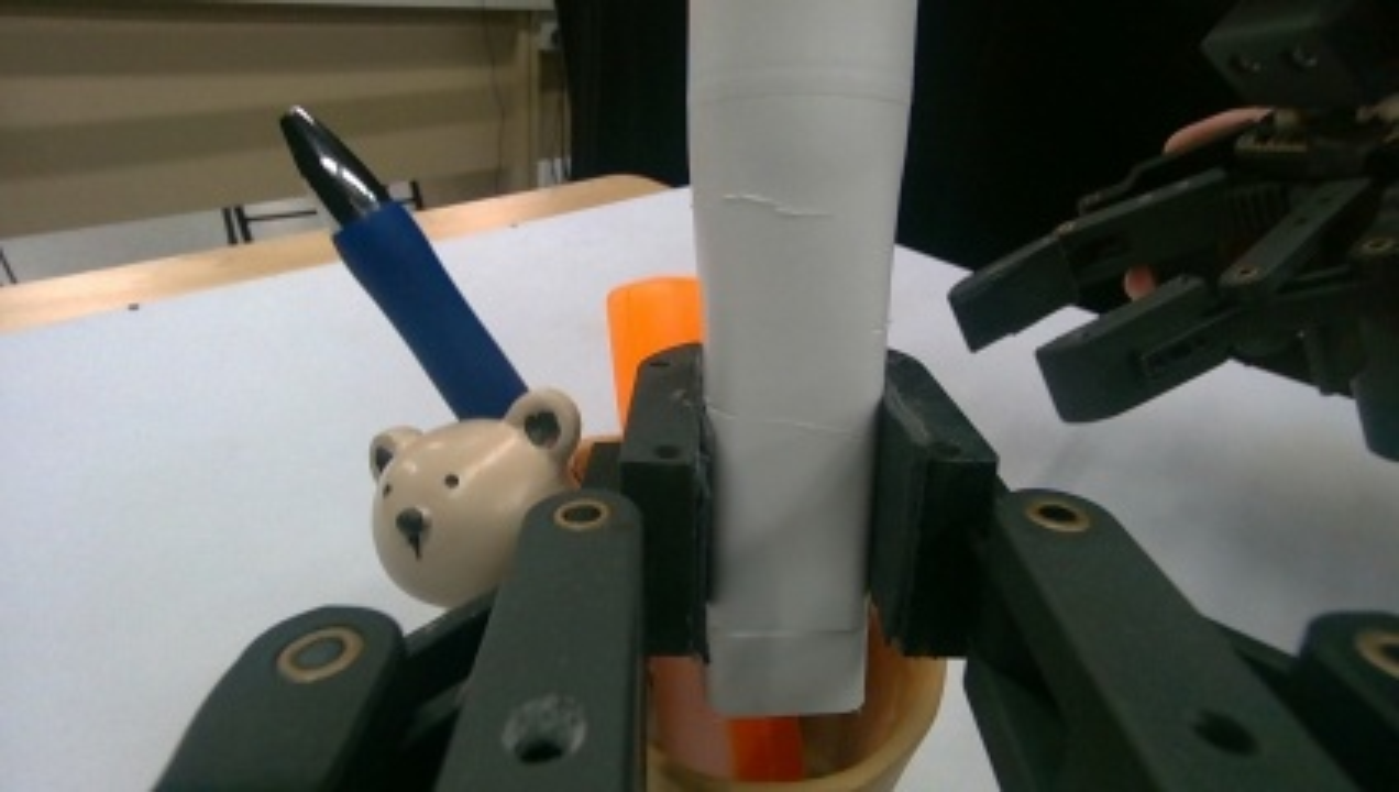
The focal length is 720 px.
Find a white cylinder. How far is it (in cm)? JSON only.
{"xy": [800, 61], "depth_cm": 7.5}
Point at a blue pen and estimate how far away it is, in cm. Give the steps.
Location: (381, 242)
Edges: (365, 285), (423, 242)
Size in pixels = √((423 − 365)² + (285 − 242)²) = 72 px
Actual size ≈ 1.0 cm
Distance = focal length × actual size / size in pixels = 720 × 1.0 / 72 = 10.0 cm
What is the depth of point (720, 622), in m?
0.090
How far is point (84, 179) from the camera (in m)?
1.168
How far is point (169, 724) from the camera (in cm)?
16.1
